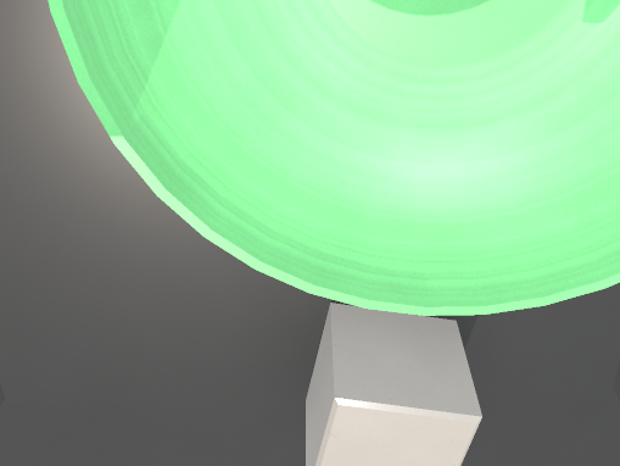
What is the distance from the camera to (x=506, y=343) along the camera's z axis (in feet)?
0.879

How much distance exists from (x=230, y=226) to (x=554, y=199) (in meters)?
0.094

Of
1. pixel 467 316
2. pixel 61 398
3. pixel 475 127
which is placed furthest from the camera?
pixel 61 398

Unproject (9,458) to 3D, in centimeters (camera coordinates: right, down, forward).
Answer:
(-12.8, 9.5, 30.2)

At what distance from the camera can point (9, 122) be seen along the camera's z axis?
21.9cm

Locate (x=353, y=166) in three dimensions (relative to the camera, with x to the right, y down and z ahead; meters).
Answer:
(0.013, -0.020, 0.210)

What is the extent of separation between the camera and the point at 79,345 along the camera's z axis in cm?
26.8

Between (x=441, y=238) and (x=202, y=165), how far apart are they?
2.86 inches

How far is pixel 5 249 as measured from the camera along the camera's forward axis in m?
0.244

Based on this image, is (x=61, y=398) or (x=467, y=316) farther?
(x=61, y=398)

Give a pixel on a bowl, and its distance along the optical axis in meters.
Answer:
(398, 104), 0.211 meters

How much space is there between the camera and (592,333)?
0.265 m

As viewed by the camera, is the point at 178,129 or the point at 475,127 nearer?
the point at 178,129

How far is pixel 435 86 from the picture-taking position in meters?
0.208

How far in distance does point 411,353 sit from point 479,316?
36 millimetres

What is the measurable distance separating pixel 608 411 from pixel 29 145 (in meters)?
0.239

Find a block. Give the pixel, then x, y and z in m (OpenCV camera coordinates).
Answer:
(387, 411), at (0.024, 0.054, 0.218)

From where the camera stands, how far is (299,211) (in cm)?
20.3

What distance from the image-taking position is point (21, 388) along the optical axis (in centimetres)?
28.0
